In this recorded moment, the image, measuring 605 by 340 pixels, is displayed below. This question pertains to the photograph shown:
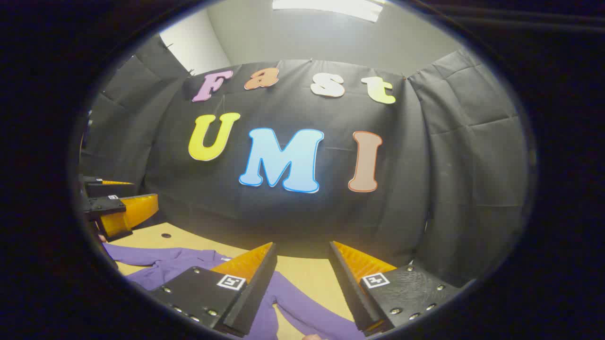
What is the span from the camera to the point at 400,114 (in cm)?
65.0

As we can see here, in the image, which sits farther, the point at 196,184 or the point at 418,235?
the point at 196,184

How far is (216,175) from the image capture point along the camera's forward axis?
0.613 m

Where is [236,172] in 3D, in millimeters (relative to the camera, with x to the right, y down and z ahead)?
(-288, -8, 613)

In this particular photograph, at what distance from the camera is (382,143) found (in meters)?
0.623

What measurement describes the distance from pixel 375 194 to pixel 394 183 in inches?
4.23

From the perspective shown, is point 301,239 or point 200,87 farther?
point 200,87

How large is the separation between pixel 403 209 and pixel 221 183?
81.1 centimetres

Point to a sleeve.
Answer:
(302,307)

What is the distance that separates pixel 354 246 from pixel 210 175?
743mm

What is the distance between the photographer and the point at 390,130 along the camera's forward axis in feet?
2.080

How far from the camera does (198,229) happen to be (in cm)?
56.9

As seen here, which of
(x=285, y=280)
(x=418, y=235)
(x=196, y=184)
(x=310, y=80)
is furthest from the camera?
(x=310, y=80)

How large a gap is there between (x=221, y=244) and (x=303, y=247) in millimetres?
364

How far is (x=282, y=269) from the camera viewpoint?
44.2 centimetres

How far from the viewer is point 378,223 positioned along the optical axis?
1.868 ft

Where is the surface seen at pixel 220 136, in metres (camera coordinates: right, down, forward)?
(-0.409, -0.209, 0.647)

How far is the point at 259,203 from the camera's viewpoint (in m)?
0.582
